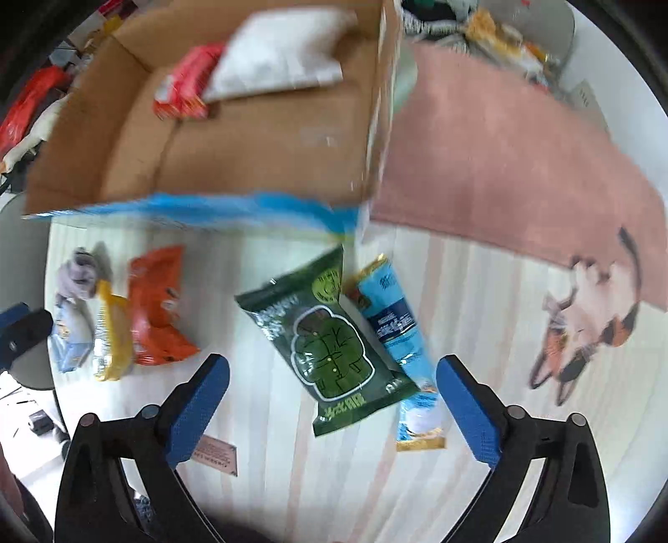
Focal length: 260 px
Operator: What depth would a depth sensor at the camera report for the green packet at (329,338)? Write absent for anything that's not in the picture.
Robot: 16.1 cm
Operator: Say whether pixel (402,209) sits closer to the lens than pixel (196,200) does.
Robot: no
Operator: Where in the image do you see a blue packet, and how far from the camera (in centimetres)? Write absent for anything that's not in the picture.
Robot: (400,338), 18.2 cm
Operator: How far does pixel (416,124) lie from the point of view of this shot?
Robot: 18.3 cm
